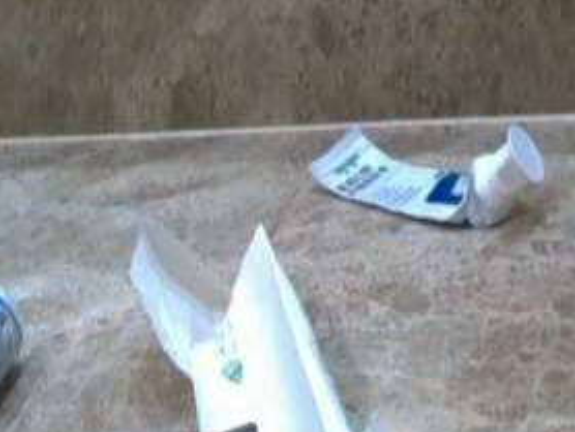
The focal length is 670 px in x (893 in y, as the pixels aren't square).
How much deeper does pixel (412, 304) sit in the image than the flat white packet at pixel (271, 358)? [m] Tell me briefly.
Depth difference is 0.058m.
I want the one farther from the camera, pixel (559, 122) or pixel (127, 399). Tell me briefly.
I'd go with pixel (559, 122).
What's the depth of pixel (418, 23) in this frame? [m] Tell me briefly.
Close to 0.470m.
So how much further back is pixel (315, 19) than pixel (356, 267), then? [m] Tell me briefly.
I'd say 0.135m.
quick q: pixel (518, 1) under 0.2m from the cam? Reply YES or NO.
NO
